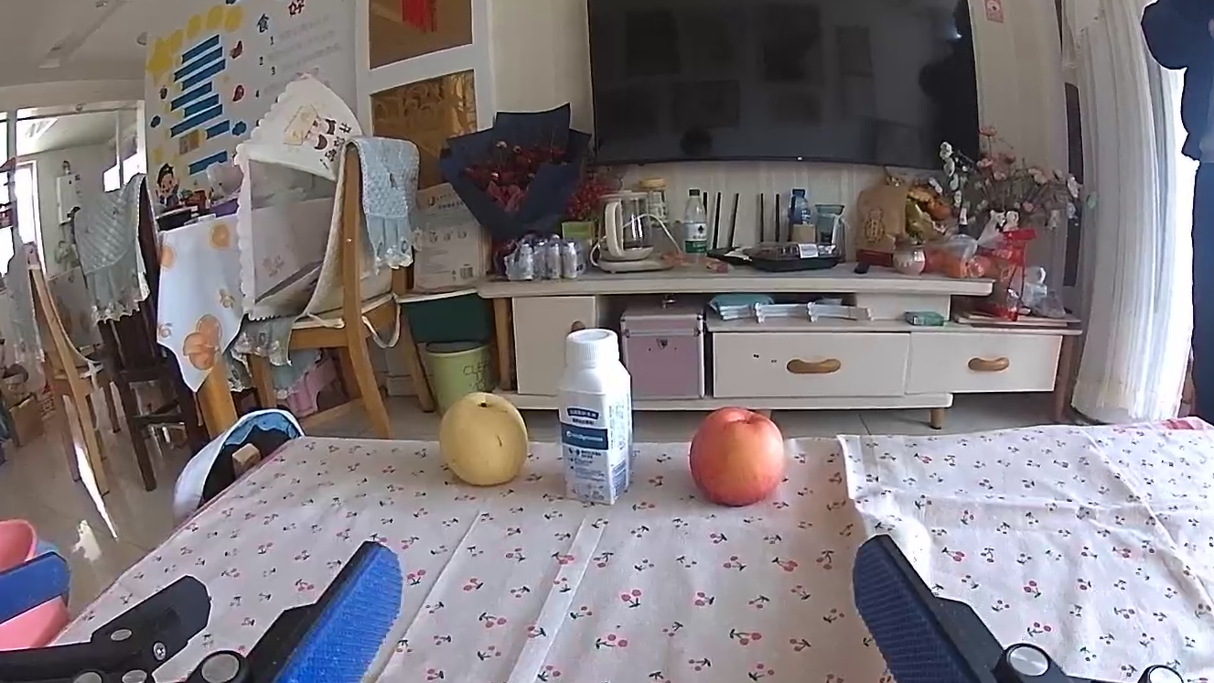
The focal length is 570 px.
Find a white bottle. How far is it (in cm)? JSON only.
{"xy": [594, 395], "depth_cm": 42.1}
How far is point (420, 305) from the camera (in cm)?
165.7
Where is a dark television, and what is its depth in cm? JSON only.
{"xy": [808, 57], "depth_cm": 141.3}
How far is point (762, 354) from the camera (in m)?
1.473
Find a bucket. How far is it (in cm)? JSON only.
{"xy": [456, 366], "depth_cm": 166.9}
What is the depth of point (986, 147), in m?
1.421
